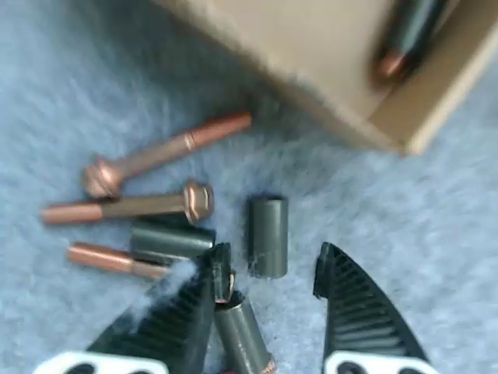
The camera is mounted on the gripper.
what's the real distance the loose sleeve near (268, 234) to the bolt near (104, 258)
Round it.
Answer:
Approximately 3 inches.
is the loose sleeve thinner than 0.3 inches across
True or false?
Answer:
false
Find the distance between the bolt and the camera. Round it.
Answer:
The bolt sits about 6 inches away.
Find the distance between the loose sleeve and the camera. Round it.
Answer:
About 6 inches.
